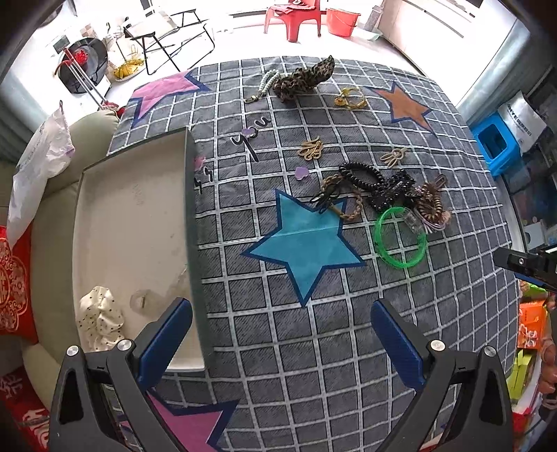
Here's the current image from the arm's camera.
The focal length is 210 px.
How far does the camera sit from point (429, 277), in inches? Approximately 9.2 in
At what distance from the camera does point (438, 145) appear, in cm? Approximately 28.8 cm
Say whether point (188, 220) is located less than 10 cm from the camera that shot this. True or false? False
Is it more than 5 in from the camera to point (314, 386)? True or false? True
